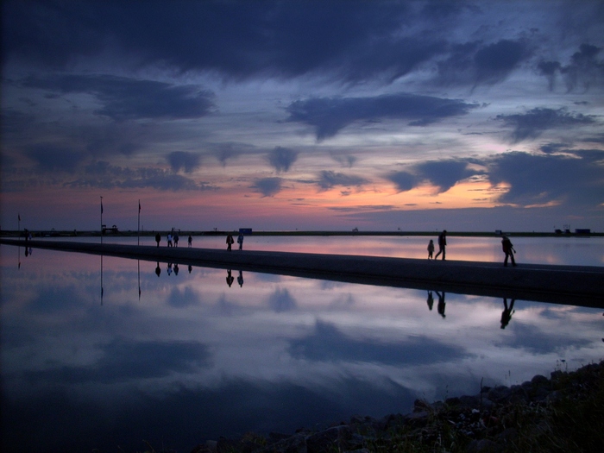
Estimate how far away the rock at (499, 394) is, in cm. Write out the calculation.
Endpoints: (487, 391), (510, 391)
Physical size ~ 39.5 cm
Size in the image = 510 - 487 = 23 px
Focal length ~ 450 px
Depth = focal length * physical size / size in the image = 450 * 39.5 / 23 = 772.8 cm
